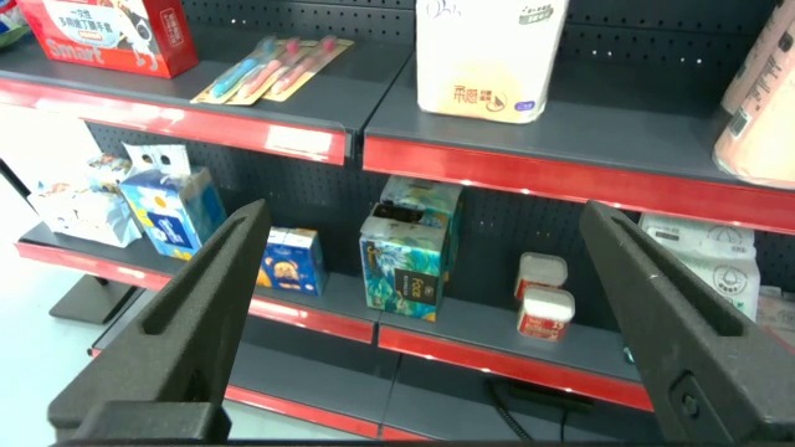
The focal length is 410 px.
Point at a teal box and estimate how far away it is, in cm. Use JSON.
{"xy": [175, 200], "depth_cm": 70.9}
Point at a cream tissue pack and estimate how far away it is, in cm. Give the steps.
Location: (487, 41)
Endpoints: (417, 61), (553, 61)
Size in pixels = 553 - 417 = 136 px
True size ≈ 15.2 cm
Distance from the camera = focal length · true size / size in pixels = 410 · 15.2 / 136 = 45.8 cm
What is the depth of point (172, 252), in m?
0.814
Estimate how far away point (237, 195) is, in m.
0.951
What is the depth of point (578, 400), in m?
0.967
